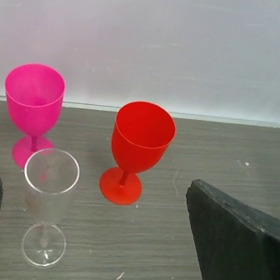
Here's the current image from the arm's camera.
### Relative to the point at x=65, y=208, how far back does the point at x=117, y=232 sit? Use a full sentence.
The additional distance from the camera to the point at x=117, y=232, beyond the point at x=65, y=208, is 17.4 centimeters.

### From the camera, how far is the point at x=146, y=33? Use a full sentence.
Seen from the camera, the point at x=146, y=33 lies at a depth of 56.9 centimeters.

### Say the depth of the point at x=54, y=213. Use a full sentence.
The range from the camera to the point at x=54, y=213 is 33.7 centimeters.

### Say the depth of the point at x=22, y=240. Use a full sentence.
The depth of the point at x=22, y=240 is 46.2 centimeters.

